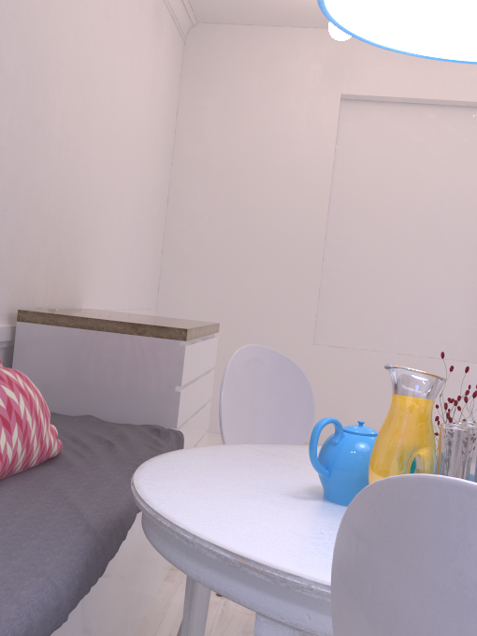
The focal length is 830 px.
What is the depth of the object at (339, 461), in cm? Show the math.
Endpoints: (337, 419), (337, 504)
Real size ≈ 15.3 cm
Size in pixels = 504 - 419 = 85 px
Depth = focal length · real size / size in pixels = 830 · 15.3 / 85 = 149.4 cm
